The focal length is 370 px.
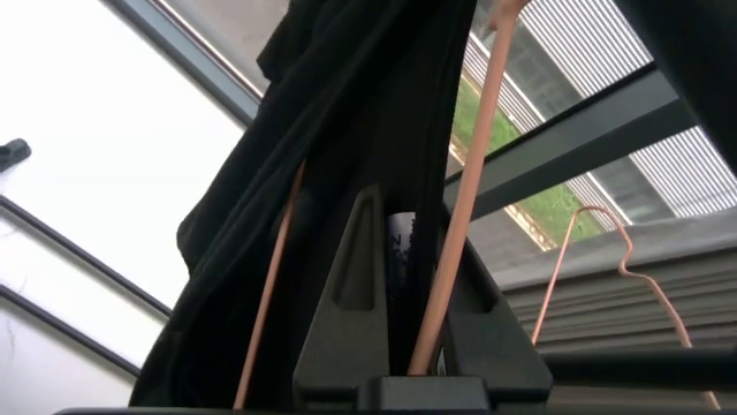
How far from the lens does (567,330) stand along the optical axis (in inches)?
42.24
